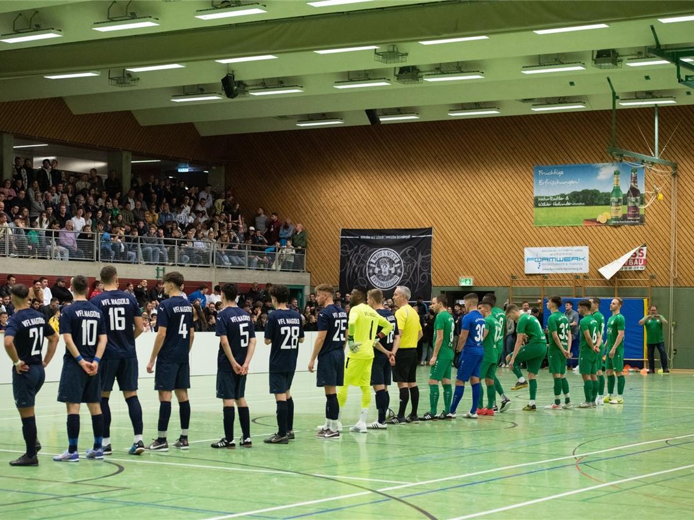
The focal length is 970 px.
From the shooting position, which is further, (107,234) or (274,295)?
(107,234)

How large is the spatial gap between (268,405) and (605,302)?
59.5 ft

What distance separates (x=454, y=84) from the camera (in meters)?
30.4

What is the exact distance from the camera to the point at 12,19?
905 inches

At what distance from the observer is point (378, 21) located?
71.4 feet

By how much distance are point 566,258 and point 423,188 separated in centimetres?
611

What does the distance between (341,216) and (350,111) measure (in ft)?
15.8

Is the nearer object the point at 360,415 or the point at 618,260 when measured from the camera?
the point at 360,415

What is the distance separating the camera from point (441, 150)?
36.6 metres

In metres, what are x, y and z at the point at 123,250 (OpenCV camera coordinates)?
(-6.90, -0.29, 29.82)

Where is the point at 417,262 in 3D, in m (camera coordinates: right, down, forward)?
(2.67, 0.09, 36.41)

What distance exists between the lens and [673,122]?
32.8 m

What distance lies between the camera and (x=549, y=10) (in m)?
19.8

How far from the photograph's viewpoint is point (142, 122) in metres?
35.9

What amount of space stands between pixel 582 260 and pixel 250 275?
38.6ft

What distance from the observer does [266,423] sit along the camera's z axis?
49.1 feet

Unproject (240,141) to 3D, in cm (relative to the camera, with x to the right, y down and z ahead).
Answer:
(-445, -495, 4029)

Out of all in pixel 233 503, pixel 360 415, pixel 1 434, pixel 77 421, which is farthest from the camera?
pixel 360 415

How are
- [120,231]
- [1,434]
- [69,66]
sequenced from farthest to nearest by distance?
[120,231] → [69,66] → [1,434]

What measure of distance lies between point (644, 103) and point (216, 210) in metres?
16.3

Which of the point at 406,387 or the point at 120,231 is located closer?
the point at 406,387

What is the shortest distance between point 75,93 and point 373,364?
19.3 meters

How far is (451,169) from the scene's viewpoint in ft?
119
